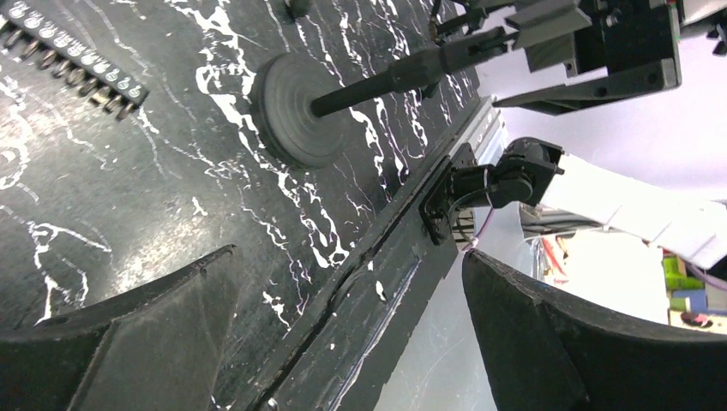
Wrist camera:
Query: Tell me how far into the scene the surface at column 585, row 113 sits, measured from the camera. Give it in cm. Number only.
Result: 67.6
Query: What is the distance between the camera and the surface at column 293, row 306? Give it in cm. Number only.
Result: 32.7
Query: The surface at column 307, row 288: less than 10 cm from camera?
Result: No.
Query: Is the surface at column 465, row 344 further away from the camera than the surface at column 231, row 356?
Result: Yes.
Query: For the surface at column 415, row 199 and the surface at column 211, row 244, whose distance to the camera is larger?
Result: surface at column 415, row 199
